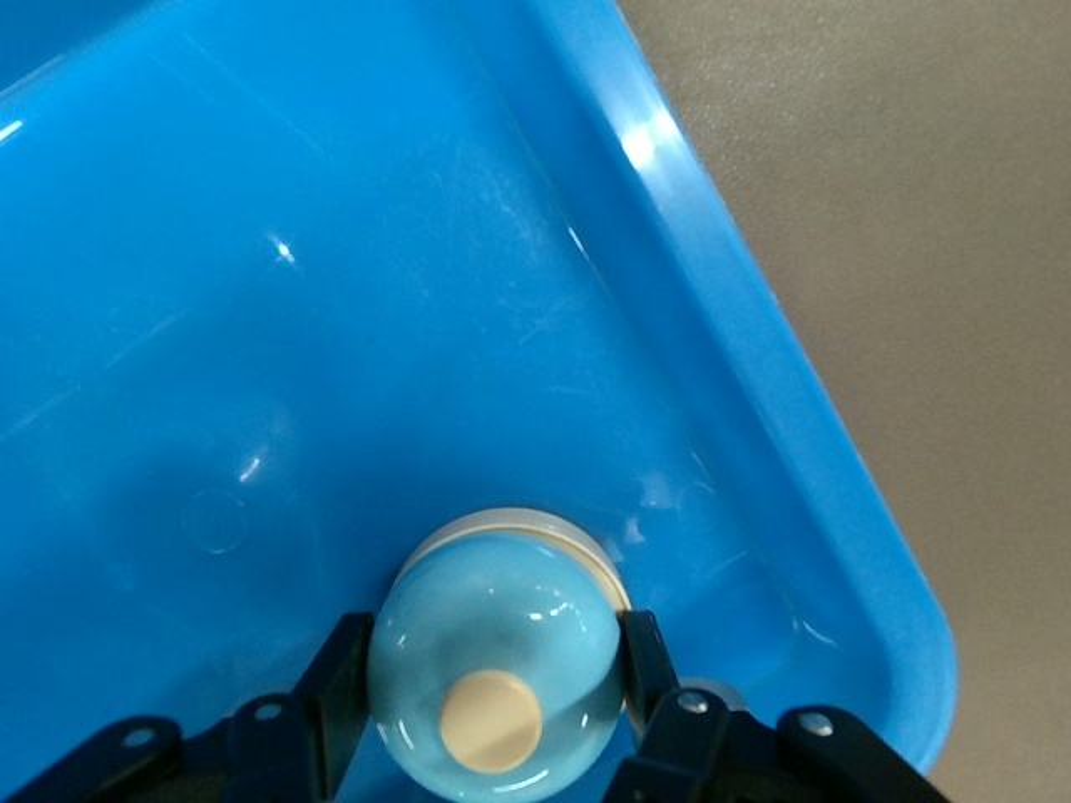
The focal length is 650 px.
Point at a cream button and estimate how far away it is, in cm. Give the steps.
Location: (492, 725)
Endpoints: (440, 721), (541, 721)
Size in the image = 541 - 440 = 101 px
Physical size ≈ 1.9 cm
Distance from the camera = focal length × physical size / size in the image = 650 × 1.9 / 101 = 12.2 cm
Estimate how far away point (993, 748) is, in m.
0.177
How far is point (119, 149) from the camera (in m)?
0.151
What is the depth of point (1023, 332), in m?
0.163
